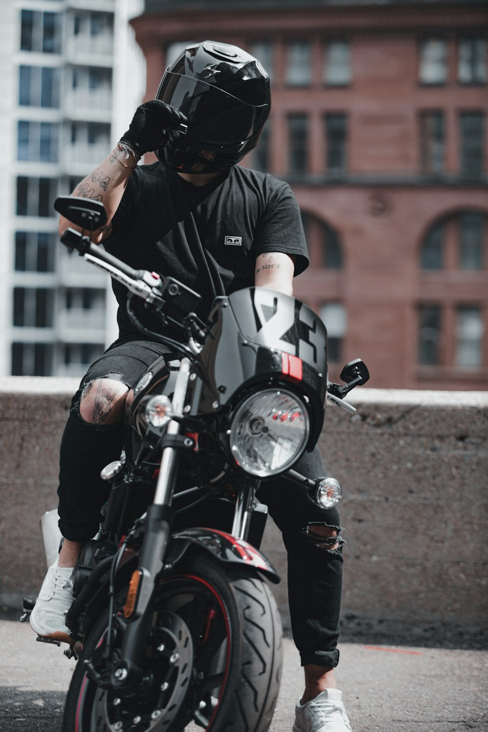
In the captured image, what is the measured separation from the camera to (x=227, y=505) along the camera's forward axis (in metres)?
2.46

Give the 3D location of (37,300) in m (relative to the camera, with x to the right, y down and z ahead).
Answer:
(-13.99, -4.45, 61.19)

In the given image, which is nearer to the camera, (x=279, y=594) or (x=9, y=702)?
(x=9, y=702)

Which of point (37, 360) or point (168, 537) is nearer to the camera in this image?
point (168, 537)

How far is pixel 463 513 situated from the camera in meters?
4.41

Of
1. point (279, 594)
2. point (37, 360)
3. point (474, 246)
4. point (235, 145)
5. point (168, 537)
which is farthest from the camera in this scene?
point (37, 360)

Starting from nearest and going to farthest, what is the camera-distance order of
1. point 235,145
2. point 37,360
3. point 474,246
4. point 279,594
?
1. point 235,145
2. point 279,594
3. point 474,246
4. point 37,360

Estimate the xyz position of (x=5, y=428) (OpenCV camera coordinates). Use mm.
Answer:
(-1208, 318, 4570)

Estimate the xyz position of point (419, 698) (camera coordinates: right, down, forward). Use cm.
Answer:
(66, 126, 341)

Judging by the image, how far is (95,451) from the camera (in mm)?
2625

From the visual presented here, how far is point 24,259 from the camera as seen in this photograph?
201 feet

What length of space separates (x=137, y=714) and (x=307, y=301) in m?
39.4

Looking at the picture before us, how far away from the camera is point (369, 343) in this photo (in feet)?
142

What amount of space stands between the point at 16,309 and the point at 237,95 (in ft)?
199

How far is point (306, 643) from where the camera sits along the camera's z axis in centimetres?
267

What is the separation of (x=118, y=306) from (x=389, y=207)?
41.6 m

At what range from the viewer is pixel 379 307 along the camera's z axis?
4278cm

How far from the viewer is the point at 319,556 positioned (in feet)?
8.73

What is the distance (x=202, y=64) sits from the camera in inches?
103

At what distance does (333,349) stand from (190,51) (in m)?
40.7

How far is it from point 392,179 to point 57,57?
31895 millimetres

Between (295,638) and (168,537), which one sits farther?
(295,638)

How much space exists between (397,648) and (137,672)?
2494 millimetres
